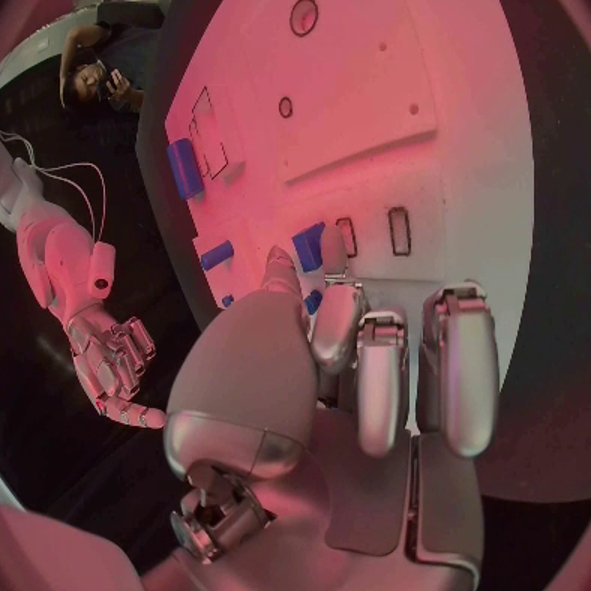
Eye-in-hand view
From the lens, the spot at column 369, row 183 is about 109 mm away.
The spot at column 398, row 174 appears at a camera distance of 96 mm.
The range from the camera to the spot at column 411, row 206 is 99 mm.
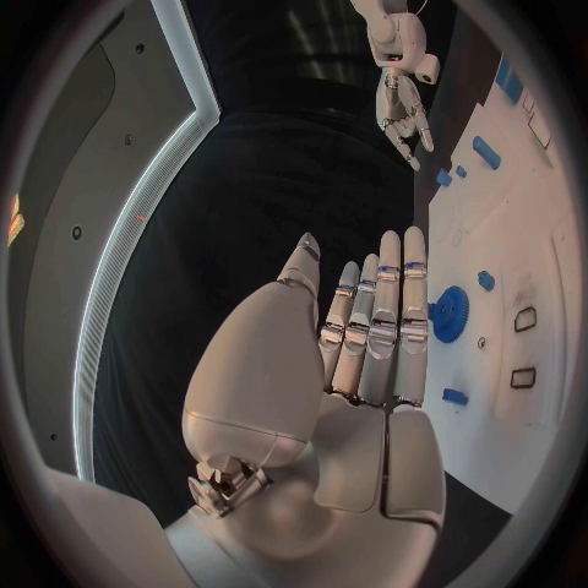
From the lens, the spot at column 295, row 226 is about 722 mm away.
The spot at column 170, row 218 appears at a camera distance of 772 mm.
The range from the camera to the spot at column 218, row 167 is 844 mm.
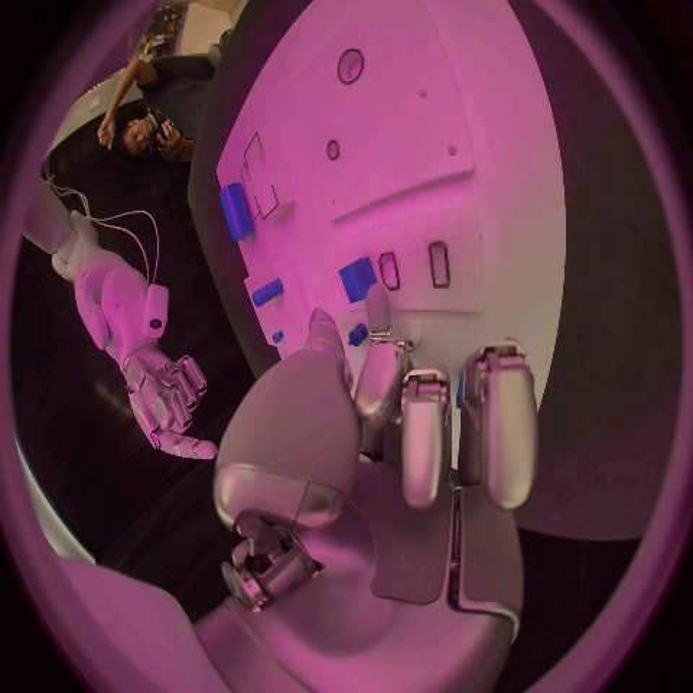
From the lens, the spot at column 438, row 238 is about 106 mm away.
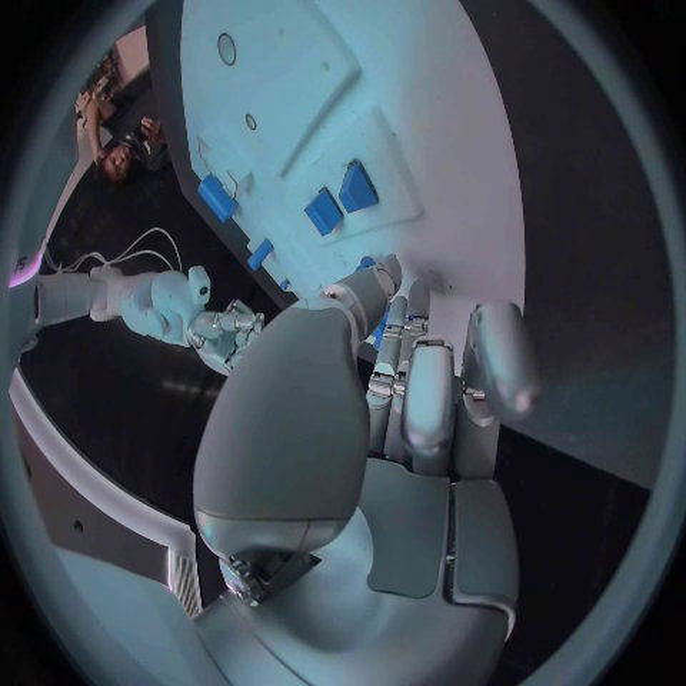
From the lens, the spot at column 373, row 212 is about 111 mm away.
